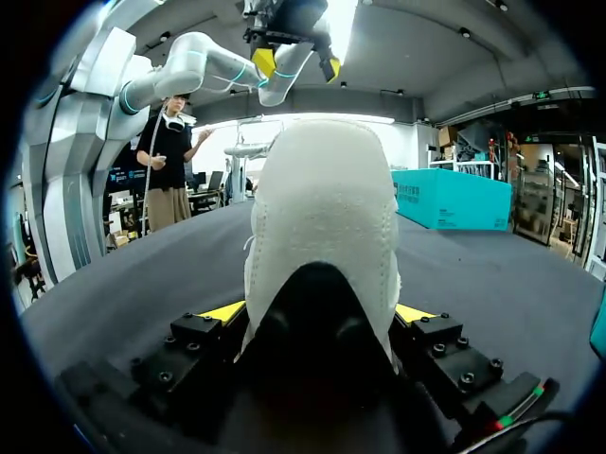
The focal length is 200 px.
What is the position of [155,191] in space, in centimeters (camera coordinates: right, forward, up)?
(-115.2, 104.6, 29.4)

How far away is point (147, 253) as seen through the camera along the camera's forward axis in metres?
0.238

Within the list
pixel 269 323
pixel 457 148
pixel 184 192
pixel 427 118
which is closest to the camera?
pixel 269 323

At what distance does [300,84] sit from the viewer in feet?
13.110

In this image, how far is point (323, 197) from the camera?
7.5cm

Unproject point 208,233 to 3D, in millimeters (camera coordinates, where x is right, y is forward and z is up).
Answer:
(-222, 363, -1)

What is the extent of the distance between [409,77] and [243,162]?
159.09 inches

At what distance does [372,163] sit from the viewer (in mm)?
78

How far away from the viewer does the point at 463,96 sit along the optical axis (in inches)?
97.07

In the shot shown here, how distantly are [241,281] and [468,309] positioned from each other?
218mm

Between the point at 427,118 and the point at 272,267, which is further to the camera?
the point at 427,118

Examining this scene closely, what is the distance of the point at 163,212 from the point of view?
1123mm

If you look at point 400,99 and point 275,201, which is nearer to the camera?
point 275,201

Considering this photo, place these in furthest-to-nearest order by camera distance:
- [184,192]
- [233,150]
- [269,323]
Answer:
[233,150]
[184,192]
[269,323]

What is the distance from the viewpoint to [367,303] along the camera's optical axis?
0.076 meters

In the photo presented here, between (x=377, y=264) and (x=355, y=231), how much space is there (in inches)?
0.64

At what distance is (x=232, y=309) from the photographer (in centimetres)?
9.2

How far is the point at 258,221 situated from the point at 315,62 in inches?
178.55

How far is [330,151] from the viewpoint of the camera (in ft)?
0.253

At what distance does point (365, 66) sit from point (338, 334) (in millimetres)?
4685

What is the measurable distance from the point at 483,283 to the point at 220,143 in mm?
5855

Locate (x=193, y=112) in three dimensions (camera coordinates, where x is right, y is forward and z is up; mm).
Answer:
(-3618, 4167, 3522)

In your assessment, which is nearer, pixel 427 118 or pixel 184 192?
pixel 184 192
